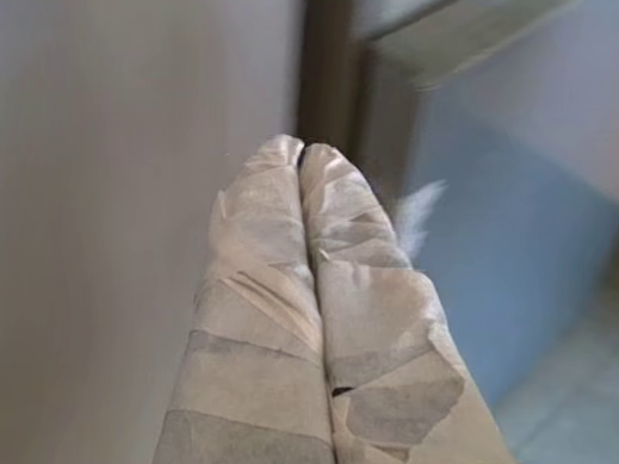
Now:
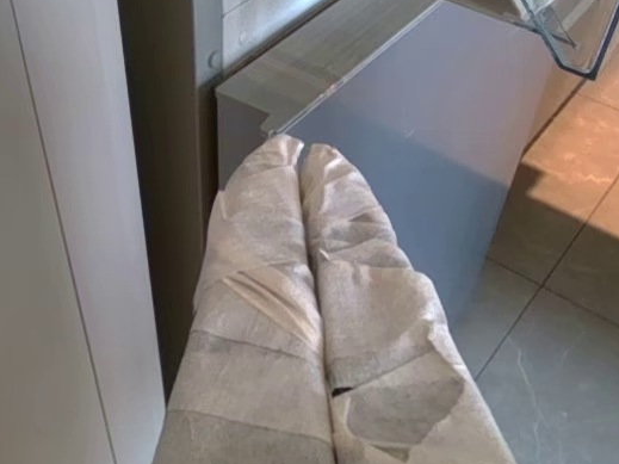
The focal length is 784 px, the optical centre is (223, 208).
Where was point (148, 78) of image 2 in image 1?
[314, 27]
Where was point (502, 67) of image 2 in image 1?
out of view
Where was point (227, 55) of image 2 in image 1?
[389, 14]
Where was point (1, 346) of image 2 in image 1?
[154, 250]
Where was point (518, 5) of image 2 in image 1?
out of view
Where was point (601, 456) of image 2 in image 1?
out of view
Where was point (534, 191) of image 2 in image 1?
out of view
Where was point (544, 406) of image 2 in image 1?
out of view
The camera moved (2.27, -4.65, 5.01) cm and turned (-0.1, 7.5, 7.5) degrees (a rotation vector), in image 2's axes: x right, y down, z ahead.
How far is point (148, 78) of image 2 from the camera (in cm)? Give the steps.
In image 1: (314, 27)
Lens distortion: small
With the camera's turn undone = (314, 27) rotated by (0.1, -7.5, -7.5) degrees = (187, 23)
Parallax in y = 23 - 78 = -55 px
Pixels from centre = 23 - 208 = -185 px
Depth = (focal length · move down - pixels from centre · move ahead) / parallax = (784 · (-4.65) - (-185) · 5.01) / (-55) = (-3645.6 - (-926.85)) / (-55) = -2718.75 / (-55) = 49.4 cm
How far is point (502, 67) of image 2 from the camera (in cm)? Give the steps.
In image 1: out of view, so can't triangulate
Depth ≈ 78.5 cm
